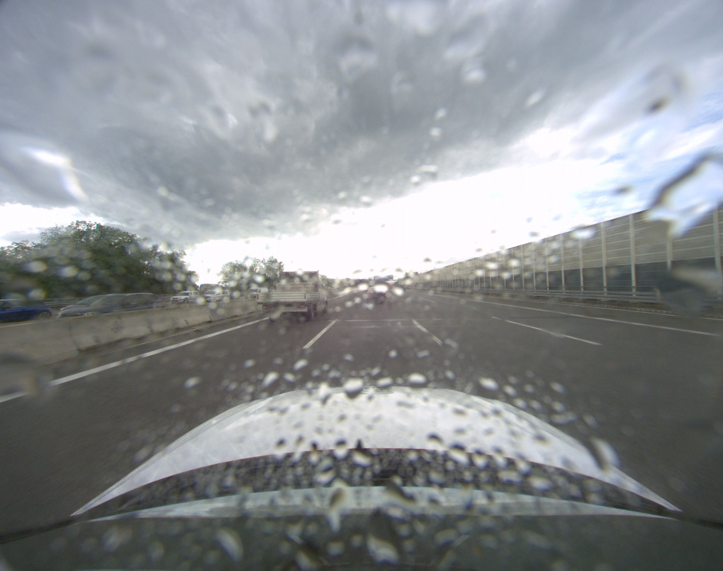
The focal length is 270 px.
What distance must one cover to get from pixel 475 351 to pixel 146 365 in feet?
22.8

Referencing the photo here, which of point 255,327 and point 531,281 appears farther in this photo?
point 531,281

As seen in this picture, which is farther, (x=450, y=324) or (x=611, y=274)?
(x=611, y=274)

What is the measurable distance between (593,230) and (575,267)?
3.14 metres

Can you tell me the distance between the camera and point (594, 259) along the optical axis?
19.5 metres

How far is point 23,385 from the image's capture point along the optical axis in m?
4.47

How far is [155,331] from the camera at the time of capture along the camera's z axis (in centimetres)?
876

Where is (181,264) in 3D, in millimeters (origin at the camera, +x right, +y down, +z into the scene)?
(-44292, -4691, 64698)

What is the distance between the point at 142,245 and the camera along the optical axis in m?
70.0

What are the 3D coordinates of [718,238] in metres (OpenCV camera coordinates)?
(16.03, -2.04, 12.30)

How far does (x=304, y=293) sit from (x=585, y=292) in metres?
21.2

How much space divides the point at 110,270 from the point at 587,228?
256 feet

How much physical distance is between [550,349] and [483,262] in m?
35.7

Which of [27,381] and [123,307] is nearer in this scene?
[27,381]

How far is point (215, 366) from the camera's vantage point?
5.41m

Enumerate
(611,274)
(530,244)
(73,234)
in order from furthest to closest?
(73,234) > (530,244) > (611,274)

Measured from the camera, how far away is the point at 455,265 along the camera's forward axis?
52272mm

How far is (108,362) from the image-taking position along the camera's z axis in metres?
5.84

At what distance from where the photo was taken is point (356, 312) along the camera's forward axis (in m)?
15.8

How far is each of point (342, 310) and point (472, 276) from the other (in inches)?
1279

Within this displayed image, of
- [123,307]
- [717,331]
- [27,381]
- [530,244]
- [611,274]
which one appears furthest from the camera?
[530,244]

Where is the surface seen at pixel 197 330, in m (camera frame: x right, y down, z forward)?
(-6.20, 1.69, 9.92)

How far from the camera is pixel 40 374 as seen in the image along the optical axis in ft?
16.6
